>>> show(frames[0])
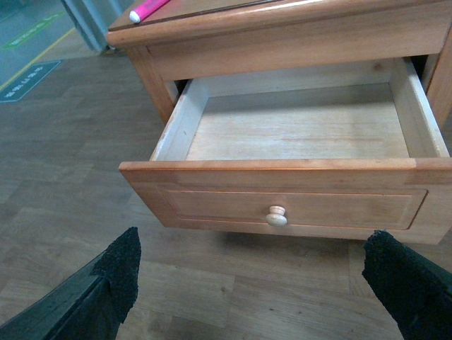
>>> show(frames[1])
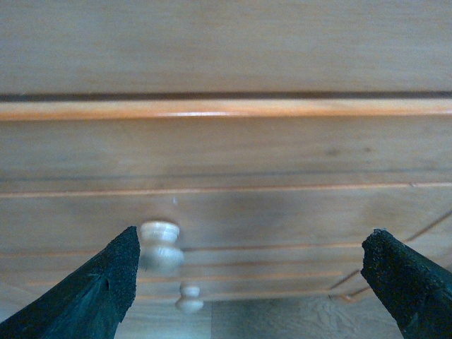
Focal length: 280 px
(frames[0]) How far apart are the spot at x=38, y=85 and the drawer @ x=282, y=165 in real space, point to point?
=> 1.863 m
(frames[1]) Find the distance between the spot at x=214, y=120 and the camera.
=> 0.077 m
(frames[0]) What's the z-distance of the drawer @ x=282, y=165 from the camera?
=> 0.271 m
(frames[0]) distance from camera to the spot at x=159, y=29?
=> 0.362 m
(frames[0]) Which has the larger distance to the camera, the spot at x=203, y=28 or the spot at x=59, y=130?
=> The spot at x=59, y=130
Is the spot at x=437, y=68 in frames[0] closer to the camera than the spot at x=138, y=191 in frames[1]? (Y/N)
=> N
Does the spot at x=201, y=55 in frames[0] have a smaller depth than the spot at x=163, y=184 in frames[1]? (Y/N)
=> N
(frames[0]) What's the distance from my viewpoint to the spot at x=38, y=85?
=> 1.639 m
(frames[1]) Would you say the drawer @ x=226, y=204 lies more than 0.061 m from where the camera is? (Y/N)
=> Y
